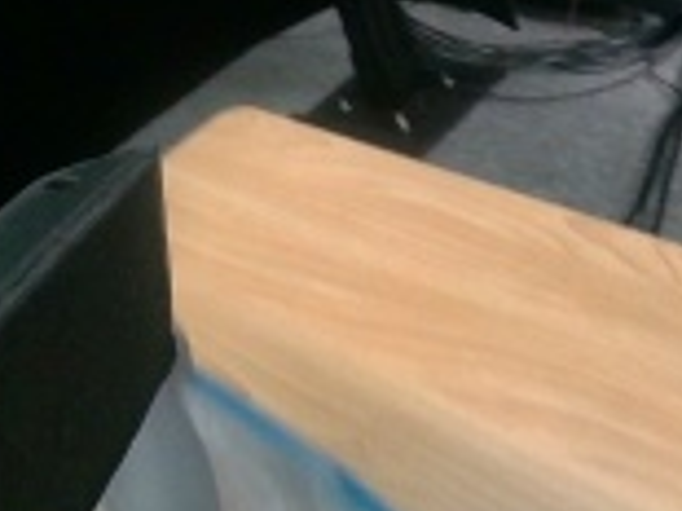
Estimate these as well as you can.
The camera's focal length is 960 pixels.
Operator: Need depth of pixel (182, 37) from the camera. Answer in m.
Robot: The depth is 1.566 m.
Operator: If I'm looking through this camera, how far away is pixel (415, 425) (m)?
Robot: Depth: 0.483 m.
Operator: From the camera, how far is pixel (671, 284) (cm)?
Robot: Around 49.7 cm.
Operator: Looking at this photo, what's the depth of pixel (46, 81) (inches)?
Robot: Approximately 56.1 in.
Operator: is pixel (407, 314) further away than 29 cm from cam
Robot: Yes.
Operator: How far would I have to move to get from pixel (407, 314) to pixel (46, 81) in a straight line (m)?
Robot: About 1.039 m, straight-line.
